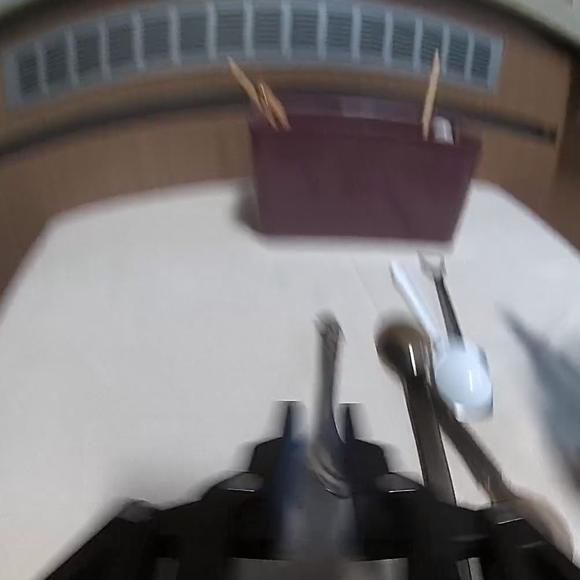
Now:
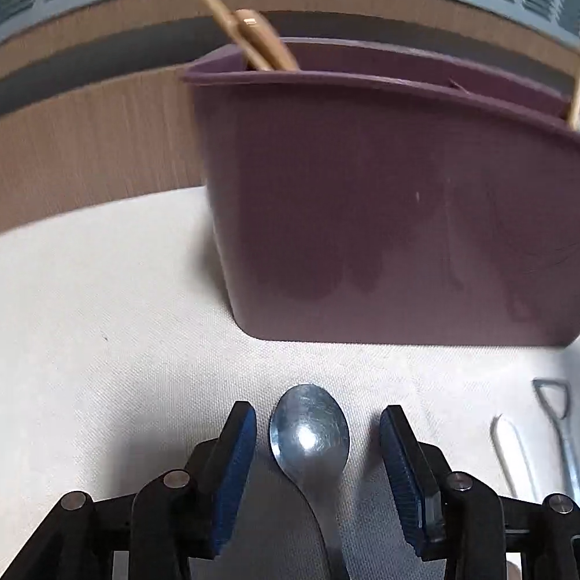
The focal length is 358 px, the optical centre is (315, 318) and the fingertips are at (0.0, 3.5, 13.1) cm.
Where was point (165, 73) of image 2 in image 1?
[218, 111]
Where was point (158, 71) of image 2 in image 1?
[212, 108]
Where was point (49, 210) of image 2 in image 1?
[127, 189]
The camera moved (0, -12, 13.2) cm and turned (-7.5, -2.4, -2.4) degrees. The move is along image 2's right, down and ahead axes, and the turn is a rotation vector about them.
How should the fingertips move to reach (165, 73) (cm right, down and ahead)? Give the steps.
Match in image 1: (218, 111)
Lens distortion: too large to triangulate
Depth by eye ≈ 16.0 cm
Right of the camera ≈ -8.9 cm
Down from the camera ≈ -14.5 cm
From the fingertips = (right, down, depth) − fingertips = (-8.9, -14.5, 16.0) − (0.0, 3.5, 13.1) = (-8.9, -18.0, 2.9) cm
Between the fingers? no
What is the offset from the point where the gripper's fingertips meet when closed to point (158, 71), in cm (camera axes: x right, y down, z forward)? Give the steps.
Match in image 1: (212, 108)
Lens distortion: too large to triangulate
Depth by eye ≈ 15.7 cm
Right of the camera ≈ -9.3 cm
Down from the camera ≈ -14.5 cm
From the fingertips = (right, down, depth) − fingertips = (-9.3, -14.5, 15.7) − (0.0, 3.5, 13.1) = (-9.3, -18.0, 2.6) cm
Between the fingers? no
